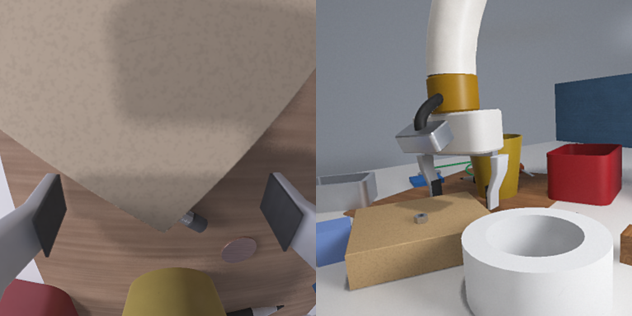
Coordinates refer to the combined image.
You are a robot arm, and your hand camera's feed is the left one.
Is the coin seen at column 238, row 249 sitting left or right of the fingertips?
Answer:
right
